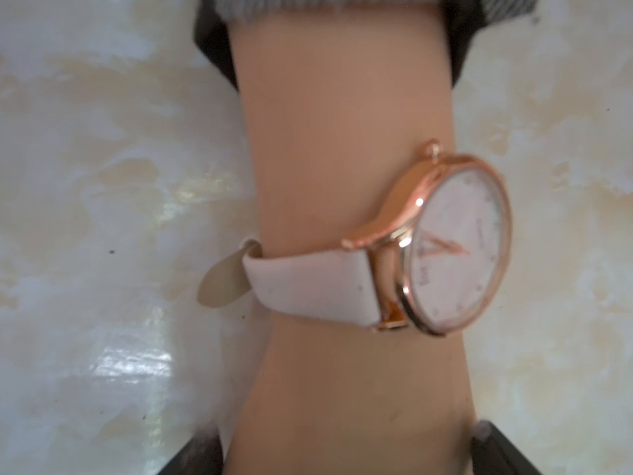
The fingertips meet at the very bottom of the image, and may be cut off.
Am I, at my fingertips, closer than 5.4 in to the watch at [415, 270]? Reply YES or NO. YES
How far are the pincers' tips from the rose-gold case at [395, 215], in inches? 2.7 in
